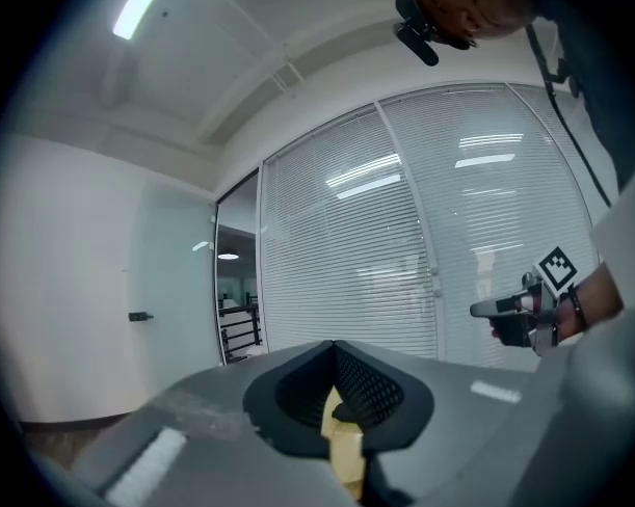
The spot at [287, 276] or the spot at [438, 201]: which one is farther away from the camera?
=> spot at [287, 276]
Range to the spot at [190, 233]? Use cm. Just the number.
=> 146.9
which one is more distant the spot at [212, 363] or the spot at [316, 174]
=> spot at [212, 363]
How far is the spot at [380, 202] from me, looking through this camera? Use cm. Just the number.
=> 77.6
